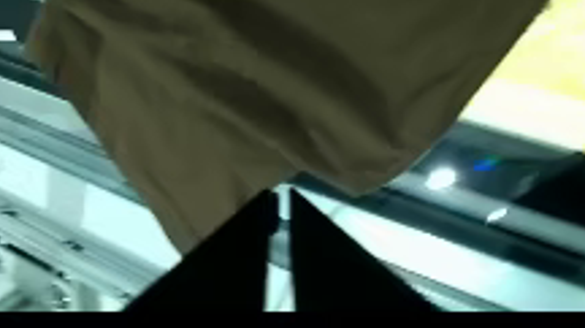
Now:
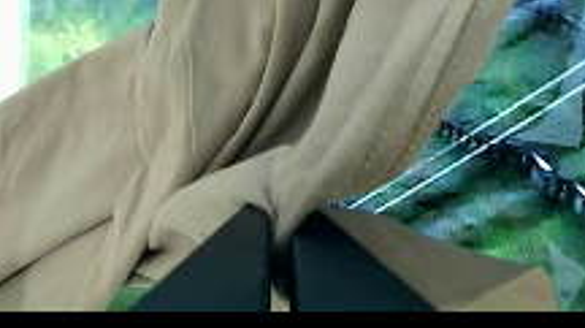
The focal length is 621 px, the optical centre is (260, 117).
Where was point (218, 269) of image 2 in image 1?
on the gripper
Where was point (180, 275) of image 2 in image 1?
on the gripper
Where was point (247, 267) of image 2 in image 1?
on the gripper
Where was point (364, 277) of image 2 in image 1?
on the gripper
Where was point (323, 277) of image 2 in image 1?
on the gripper
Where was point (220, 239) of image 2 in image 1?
on the gripper
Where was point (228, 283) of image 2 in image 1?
on the gripper
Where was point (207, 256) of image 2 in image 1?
on the gripper
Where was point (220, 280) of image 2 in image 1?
on the gripper
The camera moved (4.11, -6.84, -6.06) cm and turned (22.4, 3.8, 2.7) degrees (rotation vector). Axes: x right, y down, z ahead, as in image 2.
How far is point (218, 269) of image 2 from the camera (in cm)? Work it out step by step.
In image 1: it moves with the camera, so can't triangulate
Estimated depth ≈ 14.0 cm
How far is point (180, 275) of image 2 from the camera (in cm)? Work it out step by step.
In image 1: it moves with the camera, so can't triangulate
Estimated depth ≈ 14.0 cm
